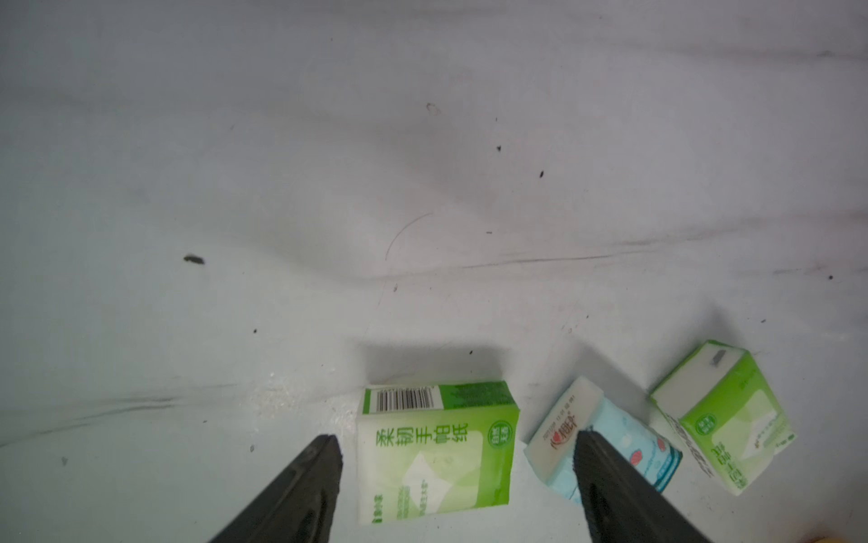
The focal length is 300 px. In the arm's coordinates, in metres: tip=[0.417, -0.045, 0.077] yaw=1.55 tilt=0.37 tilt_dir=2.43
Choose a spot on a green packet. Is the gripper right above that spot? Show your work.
Green packet: pixel (435, 434)
Going straight down, the gripper lands at: (415, 355)
Gap right in the image ≈ 0.004 m
Gap up in the image ≈ -0.023 m
Image right, in the arm's axes = (cos(yaw), sin(yaw)) = (cos(1.55), sin(1.55)) = (0.021, 1.000)
Image up, in the arm's axes = (-sin(yaw), cos(yaw)) = (-1.000, 0.021)
Move = gap right · image right + gap up · image up = 0.004 · (0.021, 1.000) + (-0.023) · (-1.000, 0.021) = (0.023, 0.004) m
Target = tip + move = (0.417, -0.045) + (0.023, 0.004) = (0.440, -0.041) m
Length of the move = √(0.023² + 0.004²) = 0.023 m
Lined up (within 0.02 m)? 0.023 ≥ 0.02, so no
